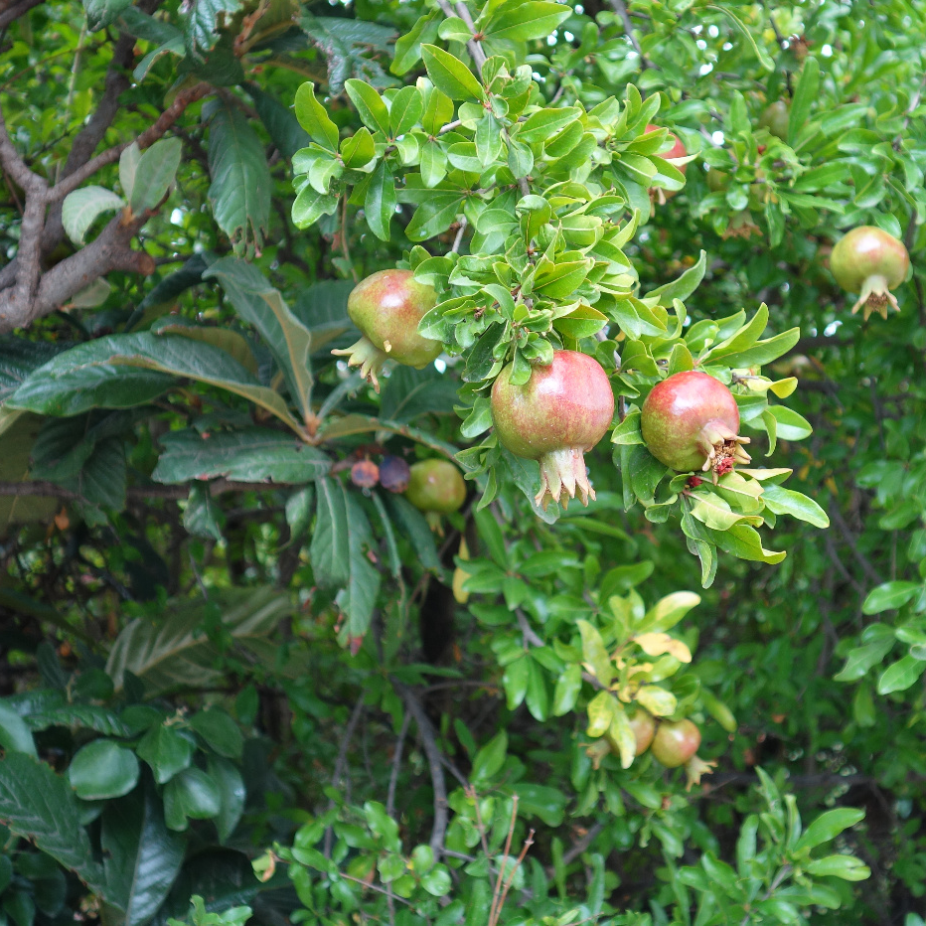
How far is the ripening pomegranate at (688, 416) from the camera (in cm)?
129.0
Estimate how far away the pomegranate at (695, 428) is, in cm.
129.0
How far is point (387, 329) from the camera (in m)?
1.286
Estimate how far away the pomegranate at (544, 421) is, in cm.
127.0
